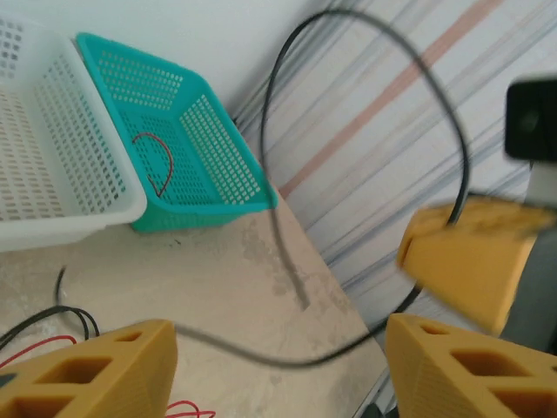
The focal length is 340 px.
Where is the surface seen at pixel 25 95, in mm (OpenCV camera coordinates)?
(-368, -165, 495)

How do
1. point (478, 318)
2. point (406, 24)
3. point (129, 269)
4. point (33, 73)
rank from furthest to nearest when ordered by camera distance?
point (406, 24), point (33, 73), point (129, 269), point (478, 318)

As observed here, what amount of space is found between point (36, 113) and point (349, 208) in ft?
2.120

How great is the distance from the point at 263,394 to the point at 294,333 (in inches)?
5.29

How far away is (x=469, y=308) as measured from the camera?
120mm

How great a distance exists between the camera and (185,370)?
0.417 m

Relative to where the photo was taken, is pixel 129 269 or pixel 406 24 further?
pixel 406 24

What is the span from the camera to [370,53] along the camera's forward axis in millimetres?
779

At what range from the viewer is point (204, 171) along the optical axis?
0.684 metres

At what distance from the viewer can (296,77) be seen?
2.915ft

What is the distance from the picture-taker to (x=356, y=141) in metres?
0.812

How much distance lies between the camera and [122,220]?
0.363 m

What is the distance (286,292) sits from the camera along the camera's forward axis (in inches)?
25.21

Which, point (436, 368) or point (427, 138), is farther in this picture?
point (427, 138)

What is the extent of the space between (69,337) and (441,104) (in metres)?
0.753

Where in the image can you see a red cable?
(171, 162)

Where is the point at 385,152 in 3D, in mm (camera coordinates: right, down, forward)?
(254, -124, 775)

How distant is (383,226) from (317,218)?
0.171 metres
